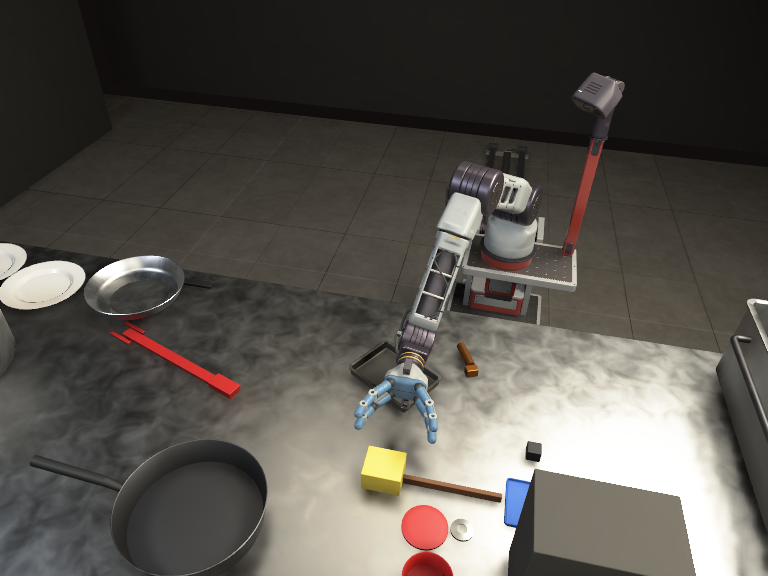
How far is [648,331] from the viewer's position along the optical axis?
290.1 cm

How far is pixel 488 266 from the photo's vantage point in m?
1.83

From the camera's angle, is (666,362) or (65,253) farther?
(65,253)

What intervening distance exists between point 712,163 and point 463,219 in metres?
3.92

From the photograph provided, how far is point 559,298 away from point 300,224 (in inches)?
62.29

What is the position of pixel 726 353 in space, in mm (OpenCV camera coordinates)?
(829, 159, 1421)

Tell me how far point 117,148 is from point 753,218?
4.43 m

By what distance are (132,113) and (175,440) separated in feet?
14.19

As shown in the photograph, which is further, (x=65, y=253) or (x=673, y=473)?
(x=65, y=253)

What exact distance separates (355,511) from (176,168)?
138.74 inches

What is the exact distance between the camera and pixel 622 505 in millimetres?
883

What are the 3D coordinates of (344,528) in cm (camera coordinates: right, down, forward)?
(-7.5, 45.8, 111.9)

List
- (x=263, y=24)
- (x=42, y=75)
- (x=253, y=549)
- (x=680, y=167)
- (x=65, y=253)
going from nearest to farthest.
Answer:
(x=253, y=549) → (x=65, y=253) → (x=42, y=75) → (x=680, y=167) → (x=263, y=24)

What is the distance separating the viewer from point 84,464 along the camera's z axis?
1215 mm

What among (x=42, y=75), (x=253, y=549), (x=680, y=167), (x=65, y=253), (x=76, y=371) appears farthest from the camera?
(x=680, y=167)

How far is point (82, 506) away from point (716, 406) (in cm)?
139.7

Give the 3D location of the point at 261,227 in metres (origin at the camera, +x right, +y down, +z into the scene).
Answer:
(-0.741, -0.366, 3.551)

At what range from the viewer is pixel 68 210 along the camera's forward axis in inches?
143.62

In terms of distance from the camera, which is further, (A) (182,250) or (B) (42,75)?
(B) (42,75)

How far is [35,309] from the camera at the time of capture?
158.9 centimetres

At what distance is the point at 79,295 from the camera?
1640mm

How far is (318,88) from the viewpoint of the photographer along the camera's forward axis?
5.00 metres

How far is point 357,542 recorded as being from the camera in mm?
1098
